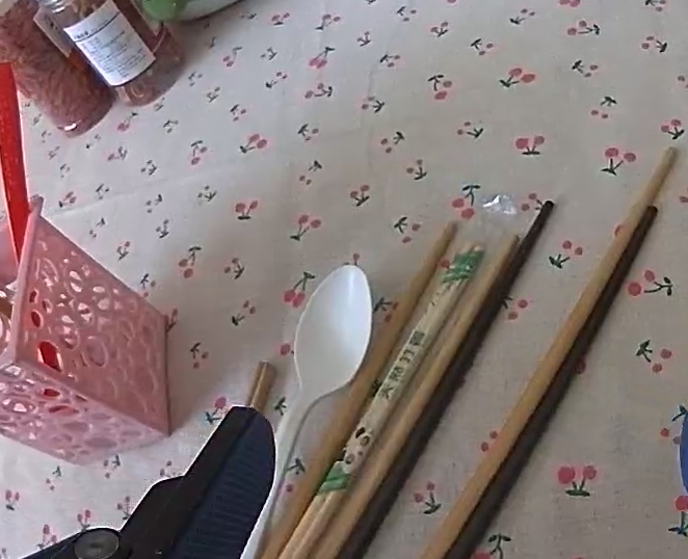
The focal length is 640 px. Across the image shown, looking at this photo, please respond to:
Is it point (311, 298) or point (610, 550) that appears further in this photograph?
point (311, 298)

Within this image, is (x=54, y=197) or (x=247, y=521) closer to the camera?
(x=247, y=521)

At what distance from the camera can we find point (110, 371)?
0.265 m

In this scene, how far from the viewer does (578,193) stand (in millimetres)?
258

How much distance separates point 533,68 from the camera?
0.300 metres

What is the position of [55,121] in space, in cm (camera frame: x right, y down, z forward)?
(-21.9, -11.1, 43.3)

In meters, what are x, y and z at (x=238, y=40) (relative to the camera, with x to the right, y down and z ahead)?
(-0.077, -0.160, 0.413)

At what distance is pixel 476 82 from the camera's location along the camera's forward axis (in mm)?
311

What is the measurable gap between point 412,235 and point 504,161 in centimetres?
5.5

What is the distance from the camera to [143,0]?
369mm

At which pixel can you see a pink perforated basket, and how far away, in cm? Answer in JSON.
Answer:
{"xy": [51, 347], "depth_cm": 23.4}

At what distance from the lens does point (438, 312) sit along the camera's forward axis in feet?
0.836

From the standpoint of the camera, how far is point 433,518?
0.222 metres

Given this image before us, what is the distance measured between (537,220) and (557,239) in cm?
1.2

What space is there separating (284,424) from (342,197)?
11.6cm

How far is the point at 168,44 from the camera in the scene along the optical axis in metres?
0.411

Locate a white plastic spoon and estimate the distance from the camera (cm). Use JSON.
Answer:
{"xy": [332, 326], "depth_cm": 27.1}

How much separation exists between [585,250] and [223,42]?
29.6 cm
